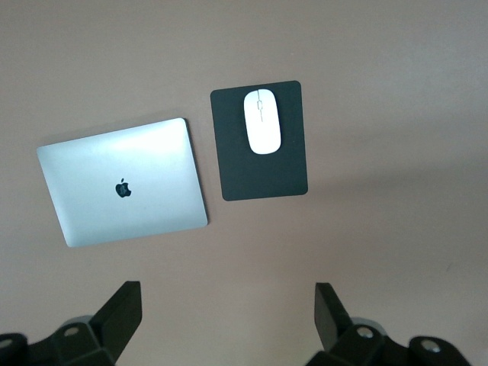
how far from the mouse near (260, 102) are the gripper tips right now
a. 40.8 centimeters
b. 65.7 centimeters
=> a
